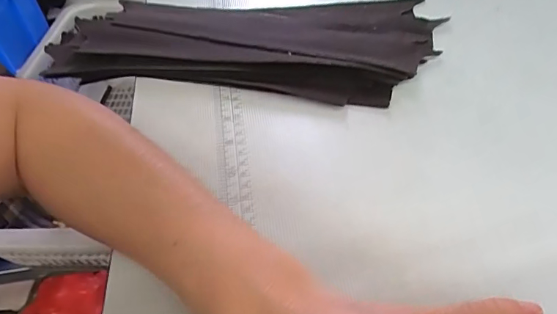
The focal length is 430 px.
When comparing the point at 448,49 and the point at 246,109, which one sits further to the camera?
the point at 448,49

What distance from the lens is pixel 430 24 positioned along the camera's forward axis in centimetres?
41.1

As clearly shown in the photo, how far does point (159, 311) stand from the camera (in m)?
0.24

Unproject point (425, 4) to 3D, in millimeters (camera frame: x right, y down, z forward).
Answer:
(151, -156, 439)

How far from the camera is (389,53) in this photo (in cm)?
36.8

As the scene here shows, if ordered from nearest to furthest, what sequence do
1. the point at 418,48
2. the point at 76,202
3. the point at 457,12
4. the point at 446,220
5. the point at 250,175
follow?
the point at 76,202 < the point at 446,220 < the point at 250,175 < the point at 418,48 < the point at 457,12

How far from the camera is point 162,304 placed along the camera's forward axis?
0.786 ft

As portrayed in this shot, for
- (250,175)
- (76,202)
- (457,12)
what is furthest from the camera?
(457,12)

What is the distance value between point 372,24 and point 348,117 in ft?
0.44

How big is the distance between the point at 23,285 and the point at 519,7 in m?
0.94

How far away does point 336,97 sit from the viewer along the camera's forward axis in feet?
1.10

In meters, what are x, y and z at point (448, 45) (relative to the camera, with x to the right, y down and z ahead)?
(0.154, -0.101, 0.387)

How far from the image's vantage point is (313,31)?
15.60 inches

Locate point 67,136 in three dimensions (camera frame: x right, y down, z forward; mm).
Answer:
(-117, -11, 240)

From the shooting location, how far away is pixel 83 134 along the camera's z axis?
0.24 metres

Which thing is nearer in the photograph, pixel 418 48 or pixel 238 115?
pixel 238 115

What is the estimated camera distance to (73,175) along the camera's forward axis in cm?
23.2

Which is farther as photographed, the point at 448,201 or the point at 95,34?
the point at 95,34

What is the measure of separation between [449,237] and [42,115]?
0.25m

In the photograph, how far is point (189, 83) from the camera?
363mm

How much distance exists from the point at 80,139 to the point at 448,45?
1.039ft

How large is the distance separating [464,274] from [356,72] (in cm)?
16.9

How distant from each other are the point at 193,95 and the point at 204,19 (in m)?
0.10
